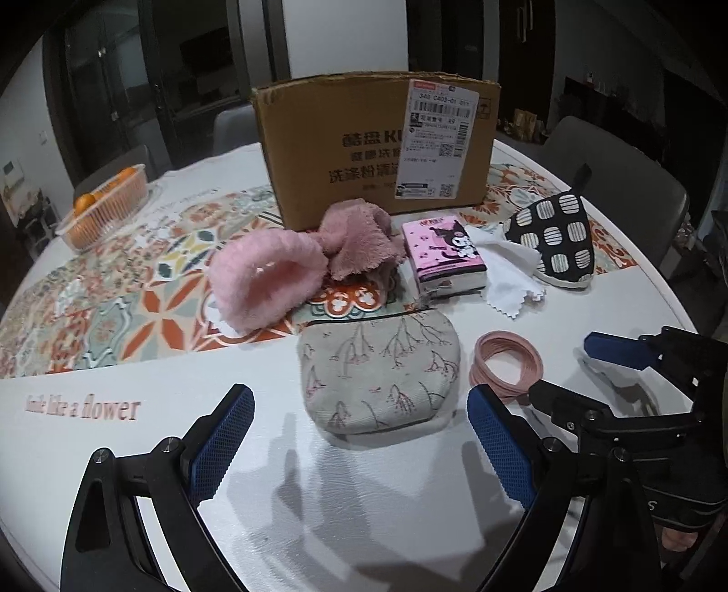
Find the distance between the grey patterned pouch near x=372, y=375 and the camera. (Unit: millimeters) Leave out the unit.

151

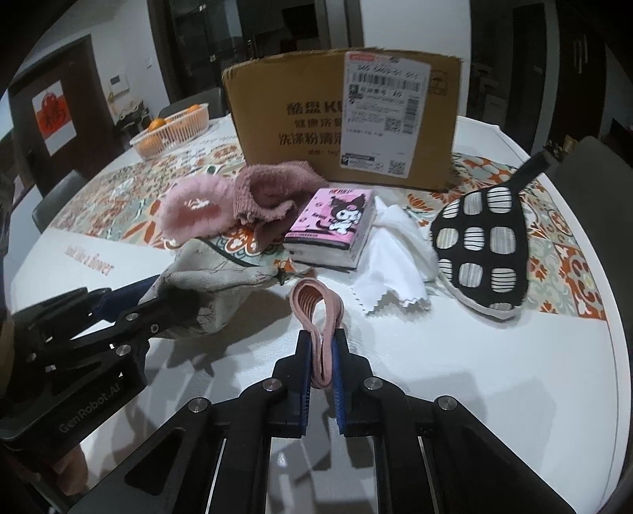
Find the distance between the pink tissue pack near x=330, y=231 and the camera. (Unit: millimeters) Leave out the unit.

166

